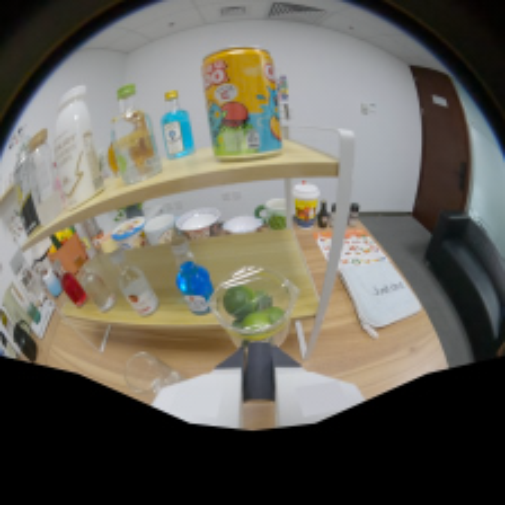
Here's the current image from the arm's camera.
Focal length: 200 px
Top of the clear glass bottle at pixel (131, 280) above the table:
25 cm
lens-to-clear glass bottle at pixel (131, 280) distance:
20 cm
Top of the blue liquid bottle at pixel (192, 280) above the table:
26 cm
